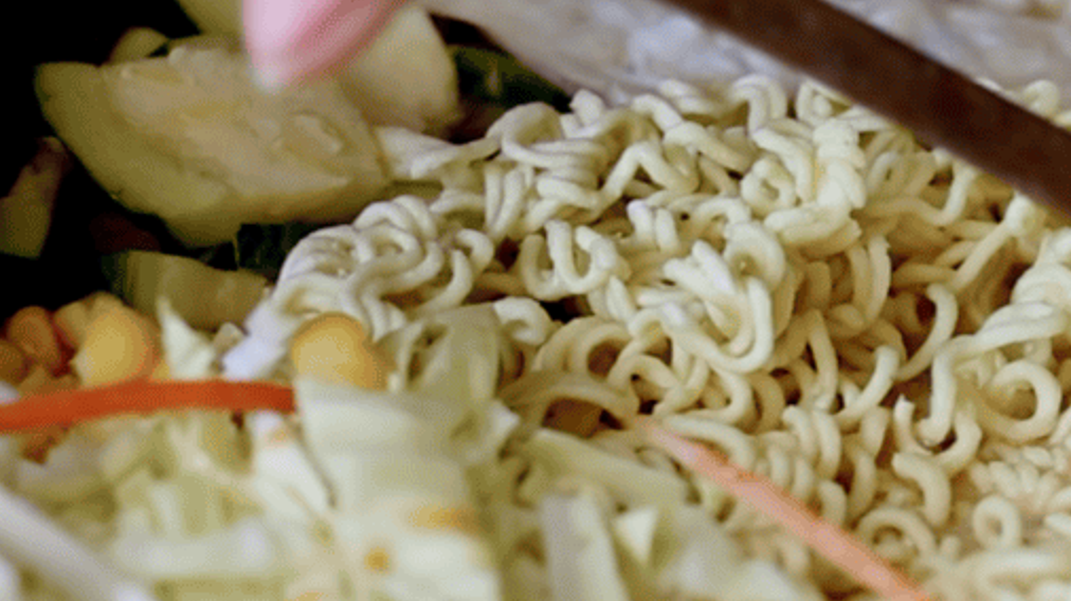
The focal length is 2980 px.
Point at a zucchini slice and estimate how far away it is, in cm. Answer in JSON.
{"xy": [212, 142], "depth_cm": 38.6}
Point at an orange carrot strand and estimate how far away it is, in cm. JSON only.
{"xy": [864, 574], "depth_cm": 31.4}
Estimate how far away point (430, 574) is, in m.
0.288
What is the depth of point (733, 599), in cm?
30.8
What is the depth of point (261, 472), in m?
0.303
